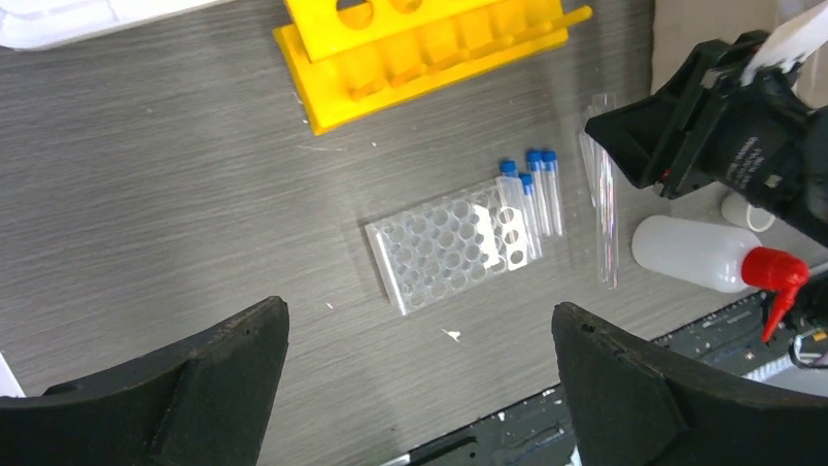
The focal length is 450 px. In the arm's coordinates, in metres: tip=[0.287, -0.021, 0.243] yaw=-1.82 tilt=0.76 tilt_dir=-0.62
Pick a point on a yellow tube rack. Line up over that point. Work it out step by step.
Yellow tube rack: at (357, 81)
Where the gripper would land: (331, 226)
Gap right in the image ~ 0.021 m
Gap up in the image ~ 0.109 m
Image right, in the arm's axes = (cos(yaw), sin(yaw)) = (cos(-1.82), sin(-1.82)) = (-0.247, -0.969)
Image up, in the arm's axes = (-sin(yaw), cos(yaw)) = (0.969, -0.247)
Move = gap right * image right + gap up * image up = 0.021 * (-0.247, -0.969) + 0.109 * (0.969, -0.247) = (0.100, -0.047) m
New position = tip + move = (0.287, -0.021) + (0.100, -0.047) = (0.387, -0.068) m
Length of the move = sqrt(0.100**2 + (-0.047)**2) = 0.110 m
Lined up already (within 0.02 m)? 0.110 >= 0.02, so no
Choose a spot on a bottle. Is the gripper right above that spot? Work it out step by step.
Bottle: at (710, 255)
Where the gripper would land: (331, 226)
Gap right in the image ~ 0.312 m
Gap up in the image ~ -0.029 m
Image right, in the arm's axes = (cos(yaw), sin(yaw)) = (cos(-1.82), sin(-1.82)) = (-0.247, -0.969)
Image up, in the arm's axes = (-sin(yaw), cos(yaw)) = (0.969, -0.247)
Move = gap right * image right + gap up * image up = 0.312 * (-0.247, -0.969) + (-0.029) * (0.969, -0.247) = (-0.105, -0.295) m
New position = tip + move = (0.287, -0.021) + (-0.105, -0.295) = (0.182, -0.316) m
Length of the move = sqrt((-0.105)**2 + (-0.295)**2) = 0.313 m
Lined up (within 0.02 m)? 0.313 >= 0.02, so no
